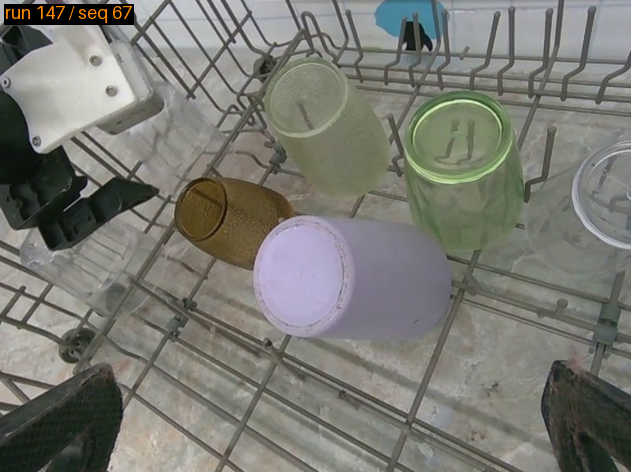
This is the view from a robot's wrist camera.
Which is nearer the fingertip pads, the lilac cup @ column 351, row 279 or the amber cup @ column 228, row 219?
lilac cup
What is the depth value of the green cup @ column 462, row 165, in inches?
10.1
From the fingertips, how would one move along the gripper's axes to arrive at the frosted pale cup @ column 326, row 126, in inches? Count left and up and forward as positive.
+0.1, +0.3, +8.5
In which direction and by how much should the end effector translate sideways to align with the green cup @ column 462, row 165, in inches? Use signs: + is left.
-3.1
